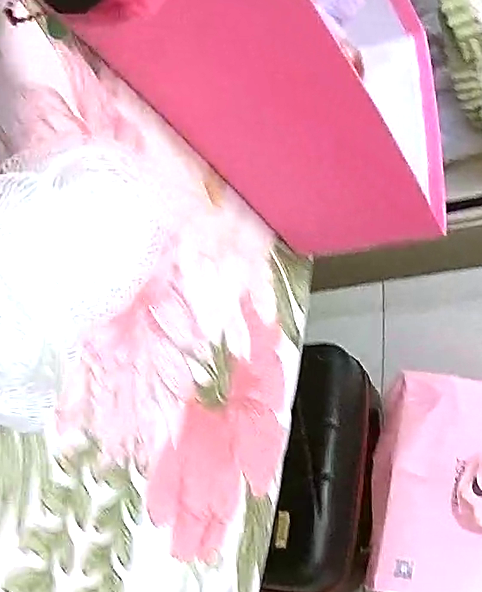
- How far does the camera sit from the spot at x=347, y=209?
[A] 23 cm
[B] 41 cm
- [B] 41 cm
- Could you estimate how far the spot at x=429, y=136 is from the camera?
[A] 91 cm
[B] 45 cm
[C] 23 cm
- [B] 45 cm
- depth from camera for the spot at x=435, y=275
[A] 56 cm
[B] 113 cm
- [B] 113 cm
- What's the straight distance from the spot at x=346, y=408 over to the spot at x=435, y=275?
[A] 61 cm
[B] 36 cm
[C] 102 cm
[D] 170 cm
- [B] 36 cm
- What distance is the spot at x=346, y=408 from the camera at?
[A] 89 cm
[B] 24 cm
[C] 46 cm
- [A] 89 cm
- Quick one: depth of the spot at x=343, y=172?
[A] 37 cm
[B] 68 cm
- [A] 37 cm
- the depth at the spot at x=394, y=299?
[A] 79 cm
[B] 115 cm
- [B] 115 cm
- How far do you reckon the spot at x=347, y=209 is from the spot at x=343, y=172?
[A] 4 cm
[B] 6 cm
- [A] 4 cm
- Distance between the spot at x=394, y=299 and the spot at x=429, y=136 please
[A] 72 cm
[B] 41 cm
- [A] 72 cm
